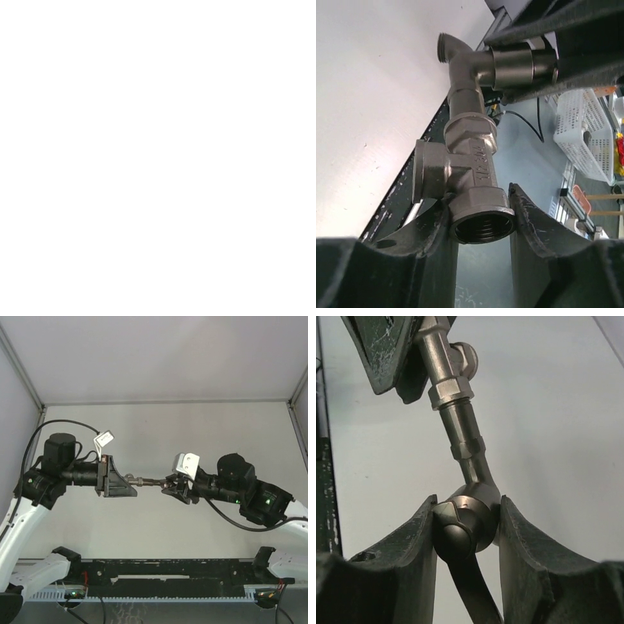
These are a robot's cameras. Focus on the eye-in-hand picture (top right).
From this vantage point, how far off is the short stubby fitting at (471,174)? Roughly 108 millimetres.
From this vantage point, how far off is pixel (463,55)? Roughly 168 millimetres.
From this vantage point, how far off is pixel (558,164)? Roughly 896 millimetres.
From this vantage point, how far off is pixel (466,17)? Roughly 647 millimetres.
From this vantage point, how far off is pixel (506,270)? Roughly 623 millimetres.
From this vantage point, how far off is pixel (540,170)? Roughly 799 millimetres.
